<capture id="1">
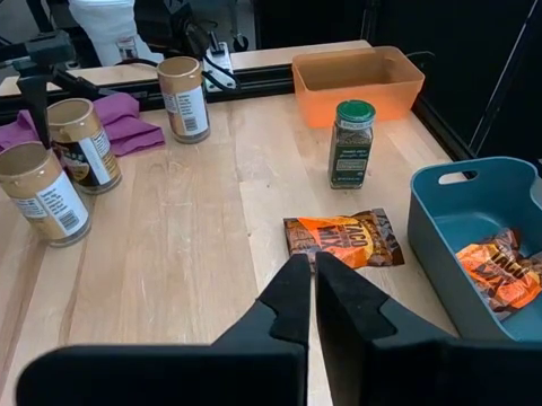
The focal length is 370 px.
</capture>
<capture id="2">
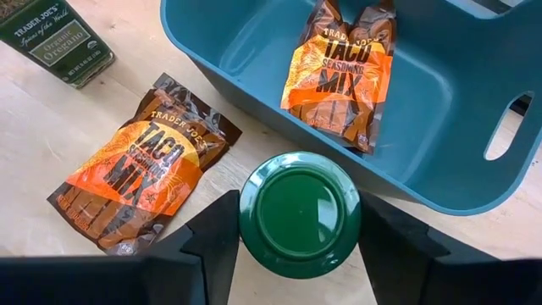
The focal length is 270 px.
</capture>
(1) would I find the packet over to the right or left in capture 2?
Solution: left
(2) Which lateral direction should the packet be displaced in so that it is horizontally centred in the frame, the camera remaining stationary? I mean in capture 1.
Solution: left
